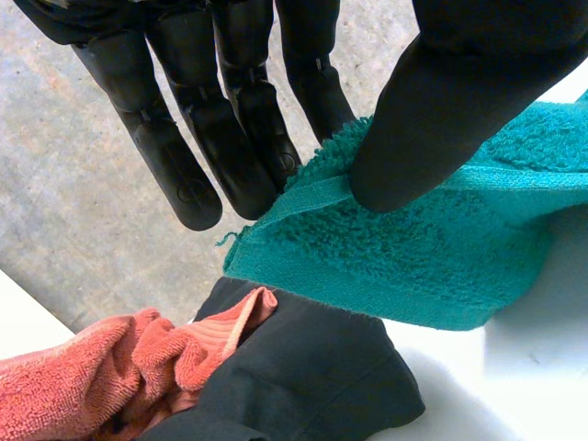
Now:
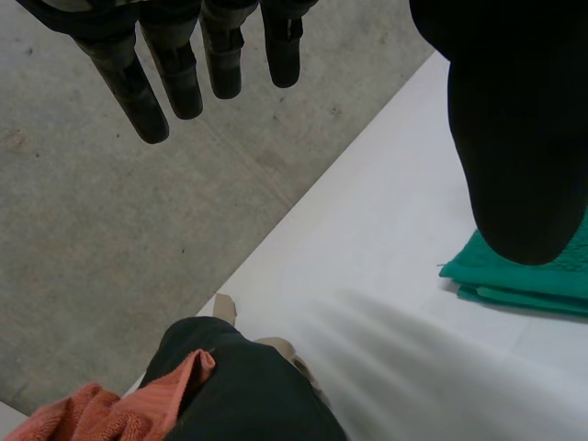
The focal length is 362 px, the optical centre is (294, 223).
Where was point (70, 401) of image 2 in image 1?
[132, 318]
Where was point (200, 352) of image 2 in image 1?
[264, 289]
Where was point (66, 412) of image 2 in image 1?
[129, 327]
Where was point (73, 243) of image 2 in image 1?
[139, 186]
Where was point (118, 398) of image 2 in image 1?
[174, 327]
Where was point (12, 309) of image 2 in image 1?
[79, 240]
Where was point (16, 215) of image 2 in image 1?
[91, 151]
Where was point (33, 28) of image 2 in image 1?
out of view
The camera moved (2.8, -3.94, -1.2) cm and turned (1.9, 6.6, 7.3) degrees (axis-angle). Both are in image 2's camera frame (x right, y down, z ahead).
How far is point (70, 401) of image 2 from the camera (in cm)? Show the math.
Same point in image 1: (132, 318)
Lens distortion: small
Corrected for the turn = (132, 318) rotated by (-1.9, -6.6, -7.3) degrees = (93, 361)
Disparity in y = 361 − 401 = -40 px
Pixels from centre = 361 − 223 = 138 px
Depth = (focal length × move down − pixels from centre × move ahead) / disparity = (362 × (-3.94) − 138 × (-1.2)) / (-40) = (-1426.28 − (-165.6)) / (-40) = -1260.68 / (-40) = 31.5 cm
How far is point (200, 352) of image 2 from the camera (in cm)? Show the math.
Same point in image 1: (264, 289)
Lens distortion: small
Corrected for the turn = (264, 289) rotated by (-1.9, -6.6, -7.3) degrees = (231, 309)
Disparity in y = 309 − 352 = -43 px
Pixels from centre = 309 − 223 = 86 px
Depth = (focal length × move down − pixels from centre × move ahead) / disparity = (362 × (-3.94) − 86 × (-1.2)) / (-43) = (-1426.28 − (-103.2)) / (-43) = -1323.08 / (-43) = 30.8 cm
